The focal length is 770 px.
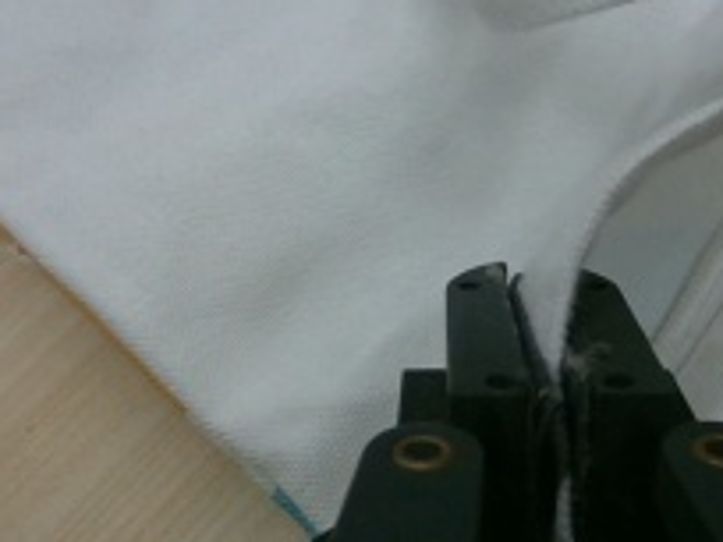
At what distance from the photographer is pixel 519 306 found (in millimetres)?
110

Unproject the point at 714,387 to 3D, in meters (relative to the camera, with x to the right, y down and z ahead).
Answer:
(0.068, 0.022, 0.140)

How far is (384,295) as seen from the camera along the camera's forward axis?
0.167 metres

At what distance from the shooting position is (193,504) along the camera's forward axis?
0.165m

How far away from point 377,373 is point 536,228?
0.153 feet

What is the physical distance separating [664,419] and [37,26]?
206 millimetres

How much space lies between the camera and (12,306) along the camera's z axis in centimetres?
20.0

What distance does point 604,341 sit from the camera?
0.086 m

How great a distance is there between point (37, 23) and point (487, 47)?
0.411ft

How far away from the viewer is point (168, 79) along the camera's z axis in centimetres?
20.5

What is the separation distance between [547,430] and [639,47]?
11.8 centimetres

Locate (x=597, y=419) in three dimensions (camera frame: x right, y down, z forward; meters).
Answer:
(0.024, 0.015, 0.076)

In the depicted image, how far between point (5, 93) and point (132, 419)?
98 millimetres

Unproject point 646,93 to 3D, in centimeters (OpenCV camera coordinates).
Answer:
(6.4, -4.0, 16.6)

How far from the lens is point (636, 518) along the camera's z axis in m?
0.077

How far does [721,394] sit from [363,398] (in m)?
0.070

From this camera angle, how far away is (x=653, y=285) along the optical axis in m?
0.153

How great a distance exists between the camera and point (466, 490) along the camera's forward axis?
6.6cm
